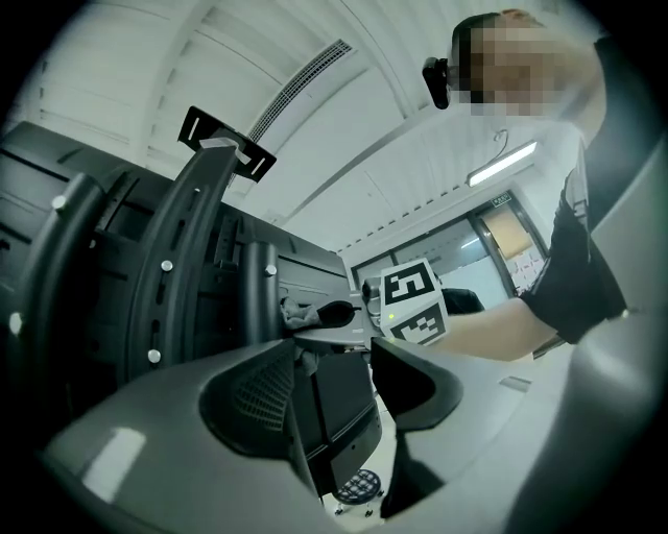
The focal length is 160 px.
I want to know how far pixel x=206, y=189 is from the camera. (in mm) Pixel x=206, y=189 sits about 184 mm away.
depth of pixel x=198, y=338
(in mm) Depth: 127 mm.
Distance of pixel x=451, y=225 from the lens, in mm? The depth is 2588 mm.
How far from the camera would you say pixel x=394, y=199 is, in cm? Maybe 221.3 cm.
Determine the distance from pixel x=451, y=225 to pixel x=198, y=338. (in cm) Straight line: 355.5 cm.
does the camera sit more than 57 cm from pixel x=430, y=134 yes
